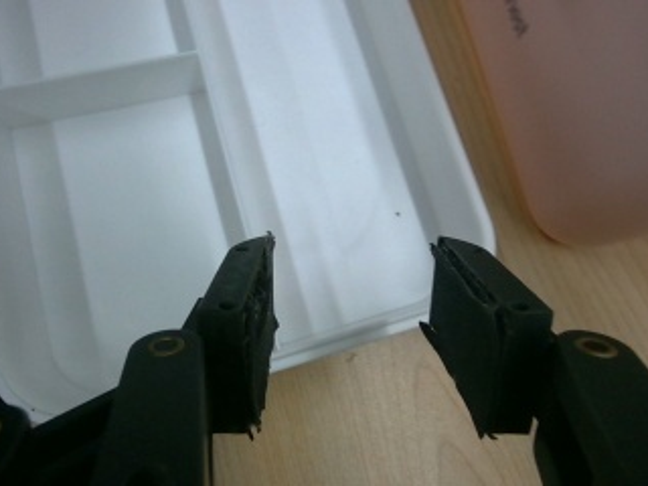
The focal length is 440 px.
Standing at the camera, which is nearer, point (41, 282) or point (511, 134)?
point (41, 282)

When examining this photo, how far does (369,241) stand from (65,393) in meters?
0.12

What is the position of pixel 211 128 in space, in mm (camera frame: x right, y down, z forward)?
(-45, -46, 174)

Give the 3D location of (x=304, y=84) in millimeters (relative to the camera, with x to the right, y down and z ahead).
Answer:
(-8, -66, 183)

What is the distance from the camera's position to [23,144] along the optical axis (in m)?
0.17

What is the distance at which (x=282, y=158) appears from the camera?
175 millimetres

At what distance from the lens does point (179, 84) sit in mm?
171

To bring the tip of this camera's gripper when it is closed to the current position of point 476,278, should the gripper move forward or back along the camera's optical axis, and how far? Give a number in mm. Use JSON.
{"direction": "back", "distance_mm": 28}

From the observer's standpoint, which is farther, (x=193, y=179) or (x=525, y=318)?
(x=193, y=179)

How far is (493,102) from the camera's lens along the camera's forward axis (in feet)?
0.64

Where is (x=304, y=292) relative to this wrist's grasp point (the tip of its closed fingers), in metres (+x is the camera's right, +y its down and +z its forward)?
(-0.014, 0.012, 0.053)

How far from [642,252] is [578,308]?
0.136 ft

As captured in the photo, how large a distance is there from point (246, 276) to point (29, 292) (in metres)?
0.11

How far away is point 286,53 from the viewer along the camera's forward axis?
0.607 ft

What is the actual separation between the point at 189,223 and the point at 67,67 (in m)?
0.08

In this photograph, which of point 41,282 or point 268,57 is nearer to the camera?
point 41,282

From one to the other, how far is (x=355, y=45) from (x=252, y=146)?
0.213 feet

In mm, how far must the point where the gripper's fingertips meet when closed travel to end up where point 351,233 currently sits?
61

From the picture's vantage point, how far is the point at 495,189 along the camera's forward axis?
0.19 m

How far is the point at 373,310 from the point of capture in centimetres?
16.8

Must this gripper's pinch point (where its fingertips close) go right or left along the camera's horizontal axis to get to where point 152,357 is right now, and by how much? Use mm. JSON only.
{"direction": "left", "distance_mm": 33}

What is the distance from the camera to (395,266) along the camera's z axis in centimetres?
17.3

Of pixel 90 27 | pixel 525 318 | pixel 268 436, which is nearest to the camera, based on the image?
pixel 525 318

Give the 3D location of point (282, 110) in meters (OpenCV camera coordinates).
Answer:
(-0.017, -0.054, 0.179)

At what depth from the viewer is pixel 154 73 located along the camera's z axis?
163 millimetres

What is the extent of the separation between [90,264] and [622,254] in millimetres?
214

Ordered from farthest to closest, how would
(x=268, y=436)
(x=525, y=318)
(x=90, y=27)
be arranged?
(x=90, y=27) > (x=268, y=436) > (x=525, y=318)
